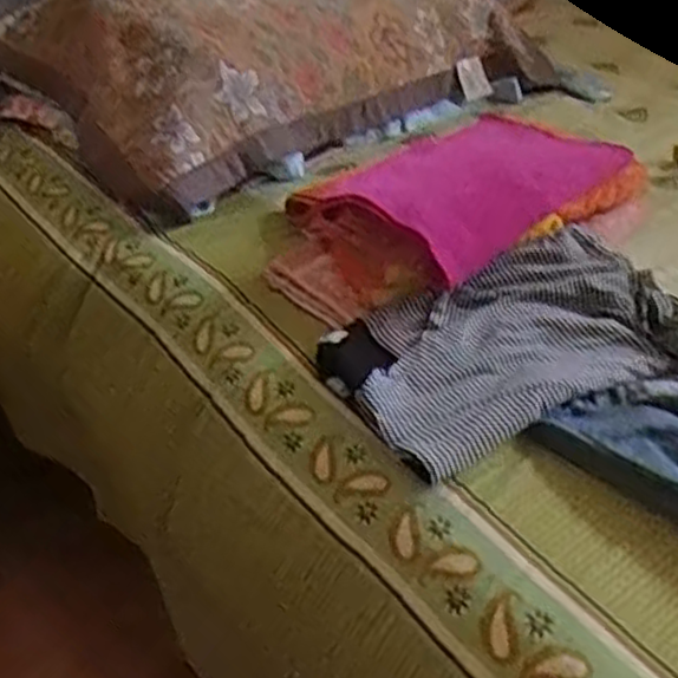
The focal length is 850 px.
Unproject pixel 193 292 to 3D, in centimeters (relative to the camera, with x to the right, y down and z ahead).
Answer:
(-14.2, -4.5, 82.7)

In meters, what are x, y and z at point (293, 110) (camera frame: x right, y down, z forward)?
(-0.053, -0.267, 0.993)

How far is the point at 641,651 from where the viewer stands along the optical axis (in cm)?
53.3

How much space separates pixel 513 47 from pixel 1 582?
38.93 inches

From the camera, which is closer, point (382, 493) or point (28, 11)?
point (382, 493)

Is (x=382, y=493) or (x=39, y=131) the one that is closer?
(x=382, y=493)

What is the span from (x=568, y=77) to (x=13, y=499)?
0.963 m

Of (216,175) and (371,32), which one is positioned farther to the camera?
(371,32)

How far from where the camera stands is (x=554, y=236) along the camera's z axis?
32.04 inches

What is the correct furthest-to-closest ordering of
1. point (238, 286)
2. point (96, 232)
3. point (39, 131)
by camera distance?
point (39, 131)
point (96, 232)
point (238, 286)

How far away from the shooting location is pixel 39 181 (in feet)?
3.207

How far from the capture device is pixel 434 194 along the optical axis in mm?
783

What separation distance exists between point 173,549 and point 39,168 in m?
0.488

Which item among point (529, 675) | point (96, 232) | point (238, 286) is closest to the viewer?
point (529, 675)

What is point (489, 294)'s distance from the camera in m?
0.778

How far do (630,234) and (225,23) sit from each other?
1.665 ft

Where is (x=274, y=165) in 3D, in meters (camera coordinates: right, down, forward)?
(-0.074, -0.199, 0.978)

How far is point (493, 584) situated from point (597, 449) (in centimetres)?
12.9

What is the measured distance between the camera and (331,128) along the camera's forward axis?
1.050 metres

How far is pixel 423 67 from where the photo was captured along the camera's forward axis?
1123 mm

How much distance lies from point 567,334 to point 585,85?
647mm

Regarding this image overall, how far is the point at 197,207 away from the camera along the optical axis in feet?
3.013

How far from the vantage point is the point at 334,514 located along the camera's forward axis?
25.75 inches
